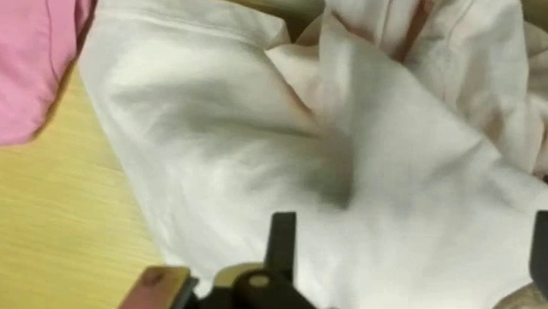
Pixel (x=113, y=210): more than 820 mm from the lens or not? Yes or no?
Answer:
no
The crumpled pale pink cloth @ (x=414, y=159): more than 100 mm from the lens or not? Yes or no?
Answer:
yes
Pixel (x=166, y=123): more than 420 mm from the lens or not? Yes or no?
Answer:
no
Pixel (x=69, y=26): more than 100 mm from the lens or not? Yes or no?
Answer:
yes
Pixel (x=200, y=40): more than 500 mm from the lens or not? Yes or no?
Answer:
no
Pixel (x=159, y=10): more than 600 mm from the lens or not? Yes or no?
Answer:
no
